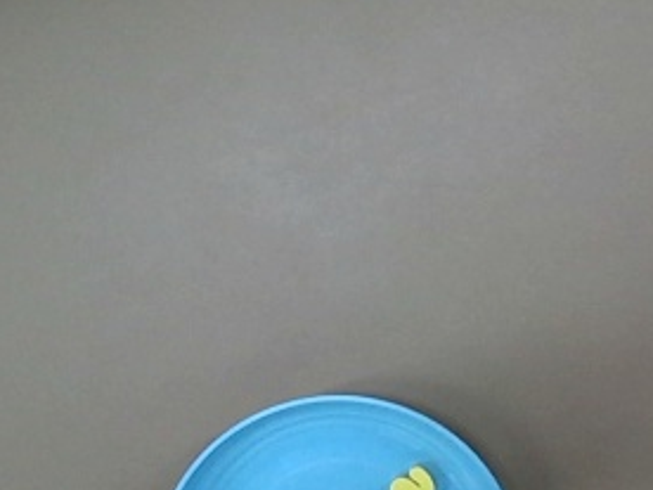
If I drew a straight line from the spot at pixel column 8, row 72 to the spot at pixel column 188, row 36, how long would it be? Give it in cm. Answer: 9.7 centimeters
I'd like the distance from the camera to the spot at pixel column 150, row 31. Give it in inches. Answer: 20.4 inches
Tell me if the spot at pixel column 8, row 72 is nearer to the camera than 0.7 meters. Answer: yes
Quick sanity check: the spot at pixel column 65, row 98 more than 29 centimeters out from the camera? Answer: yes
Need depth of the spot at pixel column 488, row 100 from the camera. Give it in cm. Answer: 50.4 centimeters
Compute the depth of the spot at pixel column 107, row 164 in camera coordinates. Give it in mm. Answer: 520 millimeters
